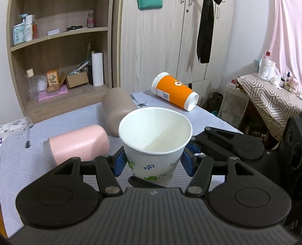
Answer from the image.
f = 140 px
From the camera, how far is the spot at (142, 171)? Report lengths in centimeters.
11.8
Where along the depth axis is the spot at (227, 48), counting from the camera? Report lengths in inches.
44.6
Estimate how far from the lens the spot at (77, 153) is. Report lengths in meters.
0.198
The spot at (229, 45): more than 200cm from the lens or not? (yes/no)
No
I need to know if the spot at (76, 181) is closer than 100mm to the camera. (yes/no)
Yes
